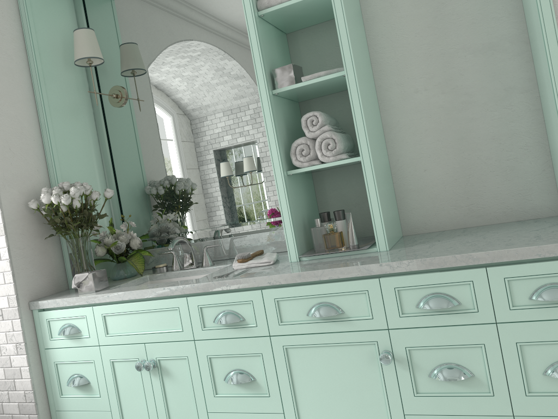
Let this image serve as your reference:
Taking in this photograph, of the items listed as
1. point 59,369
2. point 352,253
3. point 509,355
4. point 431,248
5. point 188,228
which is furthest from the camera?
point 188,228

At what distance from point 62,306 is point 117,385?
0.54 meters

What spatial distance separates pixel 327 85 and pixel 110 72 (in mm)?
1658

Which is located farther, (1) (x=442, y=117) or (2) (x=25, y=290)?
(2) (x=25, y=290)

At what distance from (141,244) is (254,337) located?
1205 millimetres

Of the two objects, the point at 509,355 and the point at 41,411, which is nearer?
the point at 509,355

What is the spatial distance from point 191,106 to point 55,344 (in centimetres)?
159

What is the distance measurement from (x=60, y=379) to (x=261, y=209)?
1.48m

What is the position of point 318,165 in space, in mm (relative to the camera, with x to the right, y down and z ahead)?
(194, -116, 2372)

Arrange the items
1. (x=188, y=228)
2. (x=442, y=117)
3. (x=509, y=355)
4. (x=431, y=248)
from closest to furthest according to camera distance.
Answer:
(x=509, y=355), (x=431, y=248), (x=442, y=117), (x=188, y=228)

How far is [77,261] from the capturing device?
2.78 meters

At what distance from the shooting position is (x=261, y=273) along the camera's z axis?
2.25 m

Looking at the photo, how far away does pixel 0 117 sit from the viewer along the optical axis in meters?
2.76

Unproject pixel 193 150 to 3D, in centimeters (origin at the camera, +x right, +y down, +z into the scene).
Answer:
(-55, -25, 309)

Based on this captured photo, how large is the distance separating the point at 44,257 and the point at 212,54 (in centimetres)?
159

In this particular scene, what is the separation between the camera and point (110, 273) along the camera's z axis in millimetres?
3258

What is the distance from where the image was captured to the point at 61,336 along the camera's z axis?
2.66 meters

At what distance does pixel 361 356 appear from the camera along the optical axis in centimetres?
202

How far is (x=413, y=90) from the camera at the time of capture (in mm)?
2559

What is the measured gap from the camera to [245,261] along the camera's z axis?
8.27 ft

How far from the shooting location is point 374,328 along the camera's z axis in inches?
78.1

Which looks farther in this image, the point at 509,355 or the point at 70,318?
the point at 70,318

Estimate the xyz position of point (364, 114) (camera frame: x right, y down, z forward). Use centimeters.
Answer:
(40, -35, 225)
